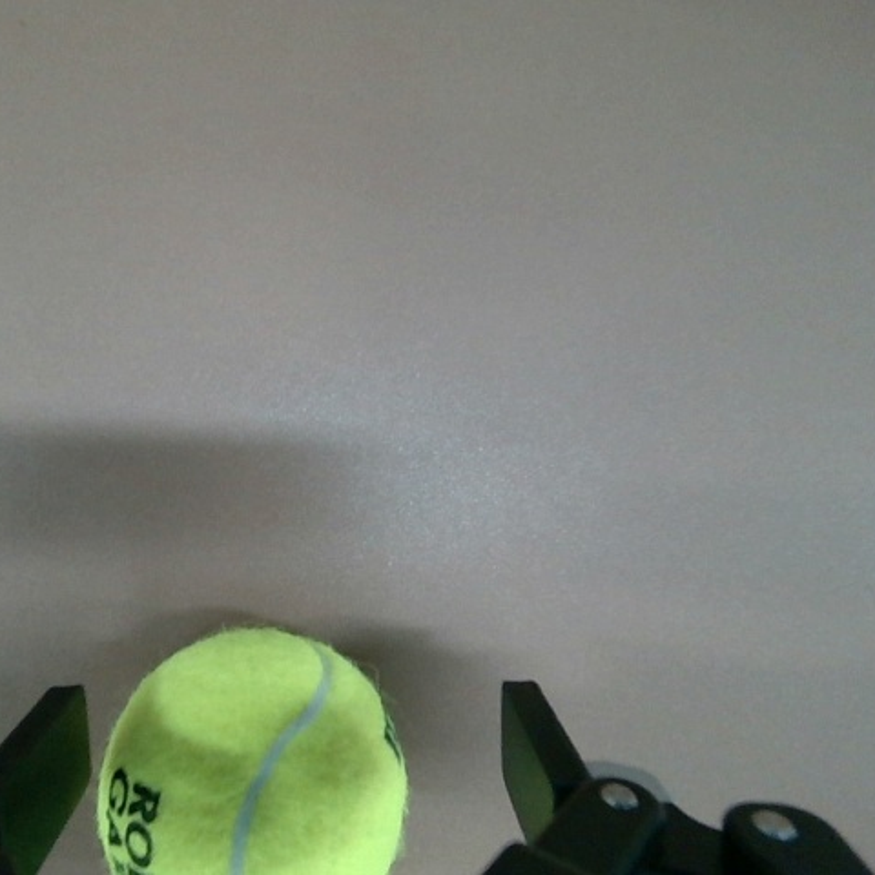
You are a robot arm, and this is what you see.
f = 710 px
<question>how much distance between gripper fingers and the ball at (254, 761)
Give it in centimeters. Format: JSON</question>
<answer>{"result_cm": 1.8}</answer>
